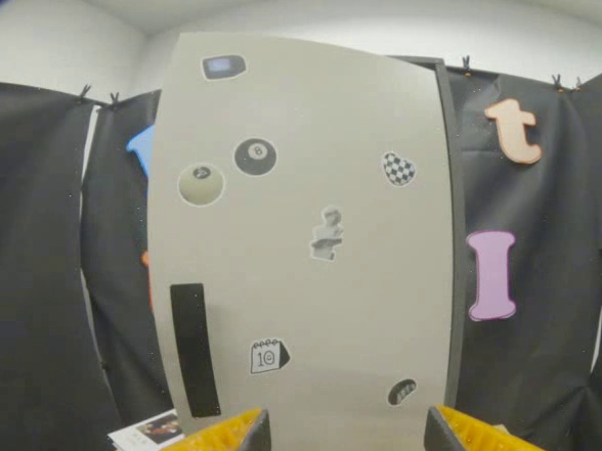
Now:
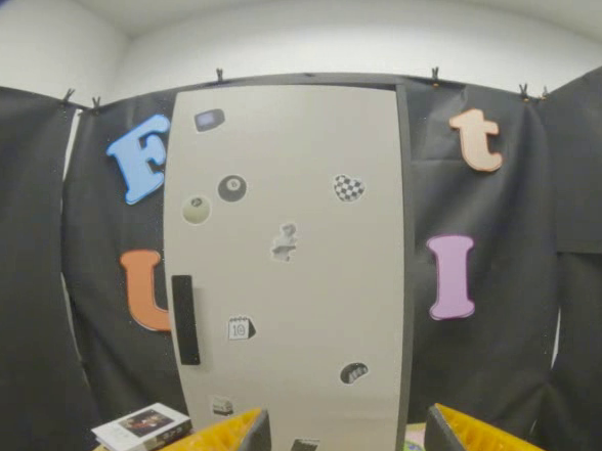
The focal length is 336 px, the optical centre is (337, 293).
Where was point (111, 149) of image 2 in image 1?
[131, 145]
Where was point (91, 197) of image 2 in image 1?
[112, 194]
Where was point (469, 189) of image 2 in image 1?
[509, 183]
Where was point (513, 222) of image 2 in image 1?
[554, 217]
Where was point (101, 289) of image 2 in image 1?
[123, 289]
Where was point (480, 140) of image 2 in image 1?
[517, 131]
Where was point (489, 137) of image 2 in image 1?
[527, 128]
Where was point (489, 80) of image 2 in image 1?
[521, 70]
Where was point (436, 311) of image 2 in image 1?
[475, 311]
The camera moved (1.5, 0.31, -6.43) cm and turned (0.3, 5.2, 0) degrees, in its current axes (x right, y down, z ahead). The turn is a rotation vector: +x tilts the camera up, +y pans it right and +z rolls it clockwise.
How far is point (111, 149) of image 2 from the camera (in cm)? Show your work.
Same point in image 1: (131, 145)
Lens distortion: too large to triangulate
Depth ≈ 93.5 cm
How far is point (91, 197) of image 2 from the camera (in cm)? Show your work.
Same point in image 1: (112, 194)
Lens distortion: too large to triangulate
Depth ≈ 94.9 cm
